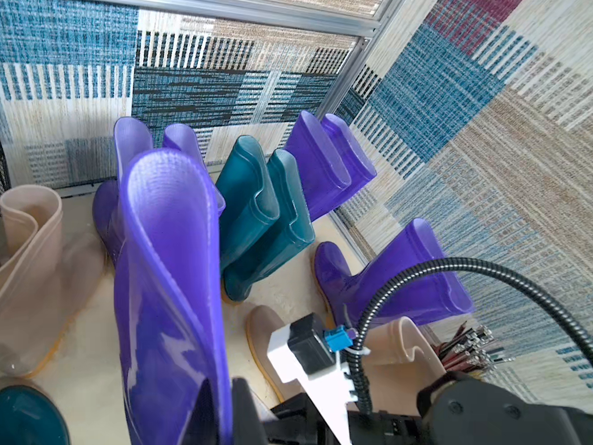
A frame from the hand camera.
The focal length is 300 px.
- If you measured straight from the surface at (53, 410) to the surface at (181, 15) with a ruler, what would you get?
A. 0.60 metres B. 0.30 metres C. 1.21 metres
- A. 0.60 metres
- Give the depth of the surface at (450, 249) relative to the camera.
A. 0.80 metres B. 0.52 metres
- A. 0.80 metres
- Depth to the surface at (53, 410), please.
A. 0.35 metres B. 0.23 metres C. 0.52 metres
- A. 0.35 metres
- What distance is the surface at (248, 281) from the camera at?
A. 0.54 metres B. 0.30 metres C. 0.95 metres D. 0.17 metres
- A. 0.54 metres
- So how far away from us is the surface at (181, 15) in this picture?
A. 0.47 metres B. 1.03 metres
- A. 0.47 metres
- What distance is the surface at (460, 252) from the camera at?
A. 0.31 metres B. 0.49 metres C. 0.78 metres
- C. 0.78 metres
